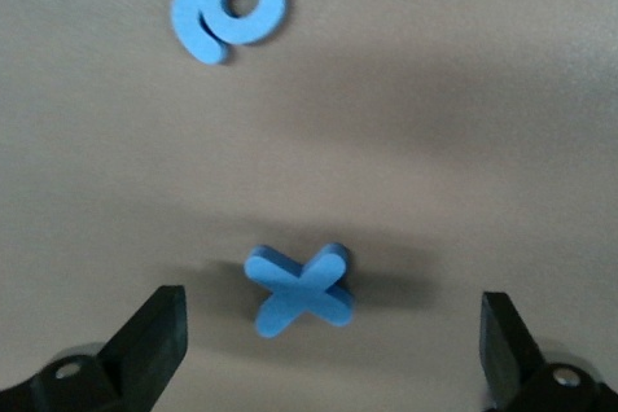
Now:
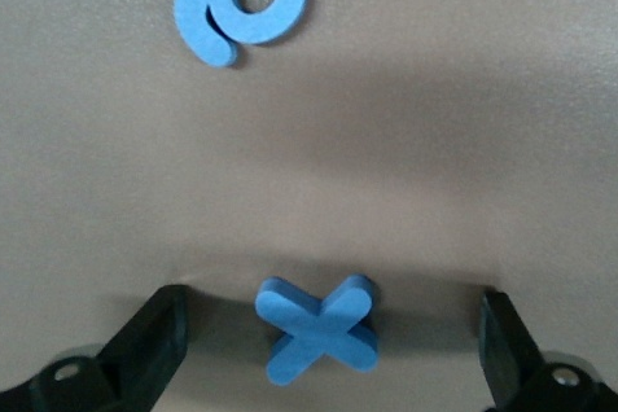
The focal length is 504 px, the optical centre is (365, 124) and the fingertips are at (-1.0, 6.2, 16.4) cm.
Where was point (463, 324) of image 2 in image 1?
[428, 285]
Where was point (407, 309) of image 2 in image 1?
[379, 271]
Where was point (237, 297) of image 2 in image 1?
[230, 260]
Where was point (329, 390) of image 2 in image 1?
[310, 341]
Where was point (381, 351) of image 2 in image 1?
[355, 308]
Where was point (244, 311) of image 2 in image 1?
[236, 272]
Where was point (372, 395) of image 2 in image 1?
[348, 346]
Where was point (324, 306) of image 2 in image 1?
[304, 269]
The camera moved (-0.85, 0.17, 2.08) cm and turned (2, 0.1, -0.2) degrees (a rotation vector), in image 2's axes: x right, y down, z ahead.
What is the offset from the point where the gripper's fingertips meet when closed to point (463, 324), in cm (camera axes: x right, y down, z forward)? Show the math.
Same point in image 1: (428, 285)
Lens distortion: small
Without the rotation = (428, 285) rotated by (-2, -0.1, 0.2) degrees = (427, 305)
Disparity in x = 427 - 463 = -36 px
Pixels from centre = 427 - 365 = 62 px
Depth = (focal length * move right - pixels from centre * move ahead) / disparity = (504 * (-0.85) - 62 * 2.08) / (-36) = (-428.4 - 128.96) / (-36) = -557.36 / (-36) = 15.5 cm
Right of the camera = (x - centre x) * depth / focal length = (463 - 365) * 15.5 / 504 = 3.0 cm
Down from the camera = (y - centre y) * depth / focal length = (324 - 124) * 15.5 / 504 = 6.2 cm
Offset = (right, down, depth) - fingertips = (3.0, 6.2, 15.5) - (-1.0, 6.2, 16.4) = (4.0, 0.0, -0.9) cm
Is that point where the fingertips would close? maybe
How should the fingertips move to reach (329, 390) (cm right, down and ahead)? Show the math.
Same point in image 1: (310, 341)
Lens distortion: small
Without the rotation = (310, 341) rotated by (-2, -0.1, 0.2) degrees = (307, 362)
Disparity in y = 362 - 390 = -28 px
Pixels from centre = 362 - 124 = 238 px
Depth = (focal length * move down - pixels from centre * move ahead) / disparity = (504 * 0.17 - 238 * 2.08) / (-28) = (85.68 - 495.04) / (-28) = -409.36 / (-28) = 14.6 cm
Right of the camera = (x - centre x) * depth / focal length = (329 - 365) * 14.6 / 504 = -1.0 cm
Down from the camera = (y - centre y) * depth / focal length = (390 - 124) * 14.6 / 504 = 7.7 cm
Offset = (right, down, depth) - fingertips = (-1.0, 7.7, 14.6) - (-1.0, 6.2, 16.4) = (0.0, 1.5, -1.8) cm
Is that point where the fingertips would close? maybe
